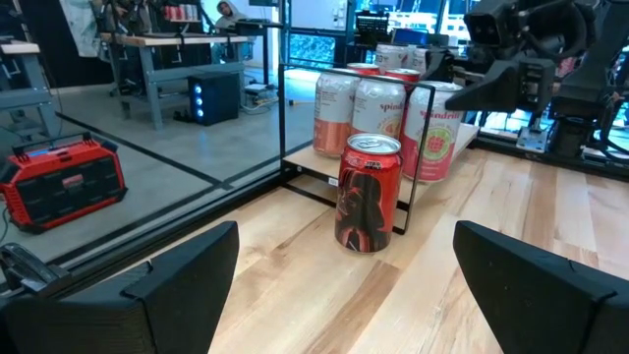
The distance from the camera to the shelf at x=306, y=158 is 457 millimetres.
Point x=51, y=193 lies at roughly 1560 millimetres from the camera.
From the look of it, point x=607, y=246 is 397 millimetres from the camera.
Of point x=203, y=132 and point x=274, y=262, the camera is farther from point x=203, y=132.
In terms of distance to the camera, between point x=161, y=186 and point x=166, y=280 the larger belongs to point x=161, y=186.
Point x=335, y=44 is at a depth of 3449 millimetres.
